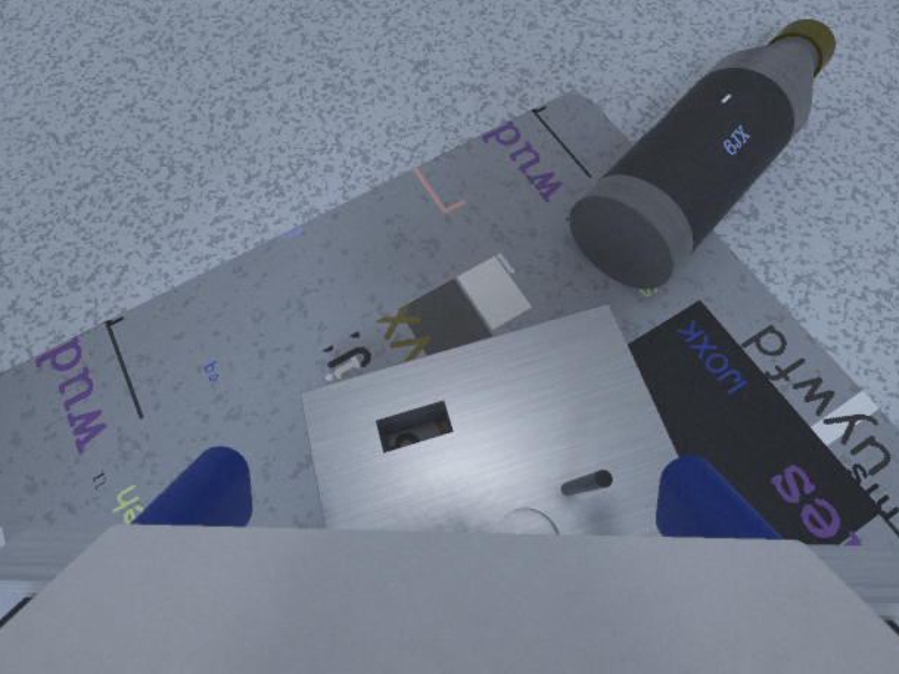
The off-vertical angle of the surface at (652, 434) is 90 deg.
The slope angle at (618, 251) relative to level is 90 deg.
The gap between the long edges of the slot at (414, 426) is 0.5 in.
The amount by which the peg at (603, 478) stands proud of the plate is 1.9 in.
